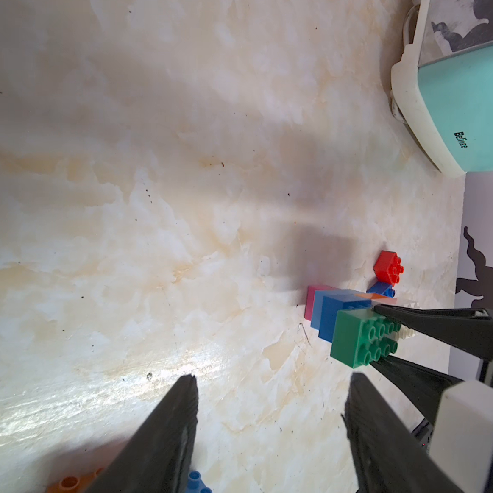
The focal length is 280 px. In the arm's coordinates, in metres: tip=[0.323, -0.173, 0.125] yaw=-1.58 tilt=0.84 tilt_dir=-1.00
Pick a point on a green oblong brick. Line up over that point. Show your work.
Green oblong brick: pixel (361, 341)
Where the gripper would land: (147, 313)
Offset right in the picture: about 0.117 m
Offset up in the picture: about -0.026 m
Picture right, in the arm's axes = (cos(yaw), sin(yaw)) = (cos(-1.58), sin(-1.58)) = (-0.009, -1.000)
Picture up, in the arm's axes = (-sin(yaw), cos(yaw)) = (1.000, -0.009)
Move = offset right * picture right + offset up * picture up = 0.117 * (-0.009, -1.000) + (-0.026) * (1.000, -0.009) = (-0.027, -0.117) m
Target = tip + move = (0.323, -0.173) + (-0.027, -0.117) = (0.296, -0.290) m
Length of the move = sqrt((-0.027)^2 + (-0.117)^2) = 0.120 m
Lined up already (within 0.02 m)? 0.120 >= 0.02, so no
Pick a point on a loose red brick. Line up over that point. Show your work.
Loose red brick: pixel (388, 266)
Where the gripper would land: (147, 313)
Offset right in the picture: about 0.291 m
Offset up in the picture: about -0.003 m
Picture right, in the arm's axes = (cos(yaw), sin(yaw)) = (cos(-1.58), sin(-1.58)) = (-0.009, -1.000)
Picture up, in the arm's axes = (-sin(yaw), cos(yaw)) = (1.000, -0.009)
Move = offset right * picture right + offset up * picture up = 0.291 * (-0.009, -1.000) + (-0.003) * (1.000, -0.009) = (-0.006, -0.291) m
Target = tip + move = (0.323, -0.173) + (-0.006, -0.291) = (0.317, -0.464) m
Length of the move = sqrt((-0.006)^2 + (-0.291)^2) = 0.291 m
Lined up already (within 0.02 m)? 0.291 >= 0.02, so no
